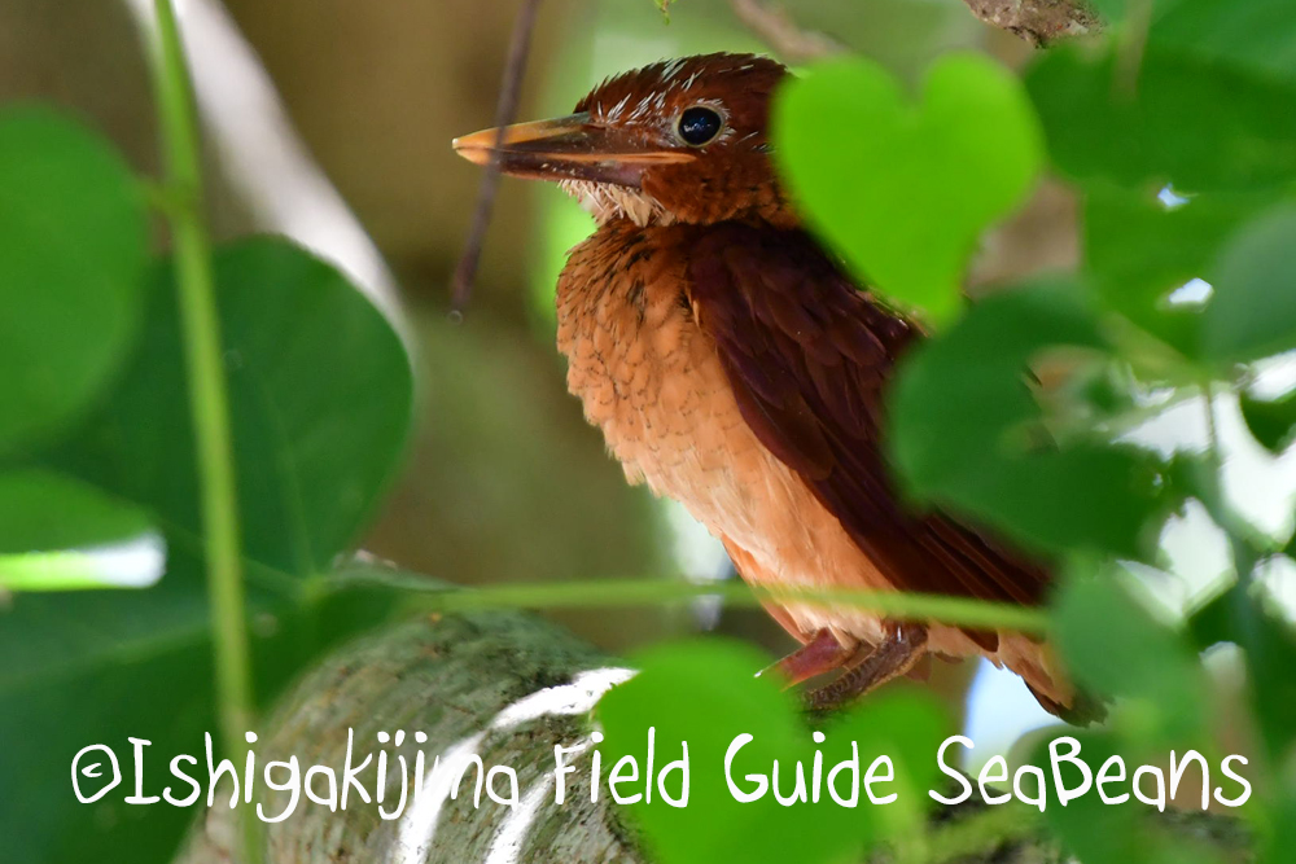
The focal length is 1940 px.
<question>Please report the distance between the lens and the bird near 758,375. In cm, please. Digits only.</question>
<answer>41.5</answer>
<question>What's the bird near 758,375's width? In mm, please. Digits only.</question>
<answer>68</answer>
